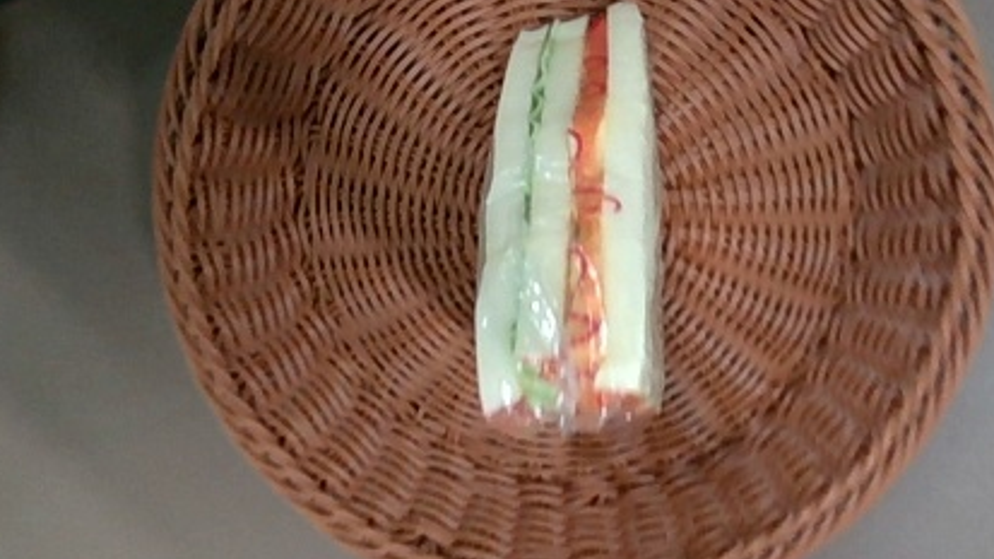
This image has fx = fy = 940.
How far from the sandwich at (566, 218) is the basket at (817, 413)?
(A) 3.0 cm
(B) 6.5 cm
(C) 14.0 cm
Answer: C
Find the true width of the sandwich.
(A) 15.2 cm
(B) 9.0 cm
(C) 5.4 cm
Answer: C
Who is nearer to the camera, the basket or the sandwich?
(A) the basket
(B) the sandwich
Answer: B
